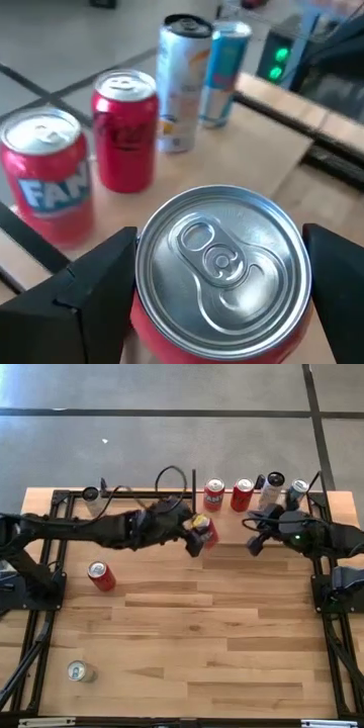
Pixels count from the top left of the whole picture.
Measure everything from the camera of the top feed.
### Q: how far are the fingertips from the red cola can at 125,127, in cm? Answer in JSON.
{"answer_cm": 21.3}

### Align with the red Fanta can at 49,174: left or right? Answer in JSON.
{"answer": "left"}

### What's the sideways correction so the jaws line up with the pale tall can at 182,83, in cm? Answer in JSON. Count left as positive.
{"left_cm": 1.9}

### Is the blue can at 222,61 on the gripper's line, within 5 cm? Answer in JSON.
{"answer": false}

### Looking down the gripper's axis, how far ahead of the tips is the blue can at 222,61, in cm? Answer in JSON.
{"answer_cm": 32.0}

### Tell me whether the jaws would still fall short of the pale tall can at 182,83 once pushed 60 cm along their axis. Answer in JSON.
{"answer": false}

